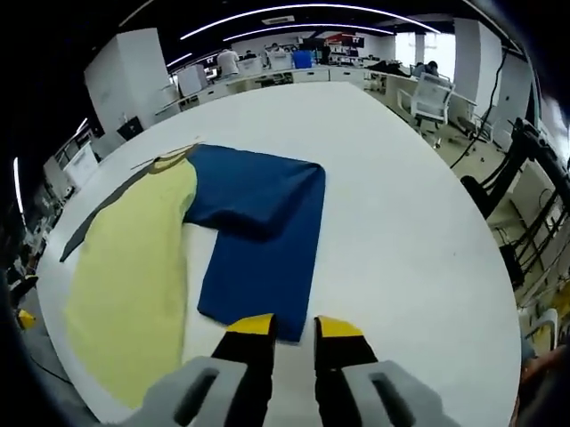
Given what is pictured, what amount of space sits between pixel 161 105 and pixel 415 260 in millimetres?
2917

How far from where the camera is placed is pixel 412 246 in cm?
14.8

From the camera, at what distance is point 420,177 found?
20.5 centimetres

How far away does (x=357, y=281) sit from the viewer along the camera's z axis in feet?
0.45

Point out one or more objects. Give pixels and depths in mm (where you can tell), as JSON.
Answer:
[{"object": "blue sleeve", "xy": [258, 241], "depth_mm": 169}, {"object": "chair", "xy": [432, 101]}]

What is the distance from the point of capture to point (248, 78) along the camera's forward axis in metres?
1.57

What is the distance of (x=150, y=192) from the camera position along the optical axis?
0.26m

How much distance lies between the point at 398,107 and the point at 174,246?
3.13 metres

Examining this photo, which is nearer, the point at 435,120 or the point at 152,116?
the point at 435,120

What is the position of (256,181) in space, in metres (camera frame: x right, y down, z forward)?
(-0.043, -0.058, 0.222)

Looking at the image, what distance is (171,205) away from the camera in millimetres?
221

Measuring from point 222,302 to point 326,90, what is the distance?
730 mm

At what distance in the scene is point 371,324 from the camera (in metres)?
0.12

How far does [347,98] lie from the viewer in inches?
18.02

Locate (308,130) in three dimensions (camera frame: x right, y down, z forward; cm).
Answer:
(3.1, -18.4, 31.5)

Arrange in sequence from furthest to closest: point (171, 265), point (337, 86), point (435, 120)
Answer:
point (435, 120) → point (337, 86) → point (171, 265)

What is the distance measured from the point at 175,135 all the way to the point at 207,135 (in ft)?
0.68

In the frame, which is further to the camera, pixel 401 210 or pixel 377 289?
pixel 401 210
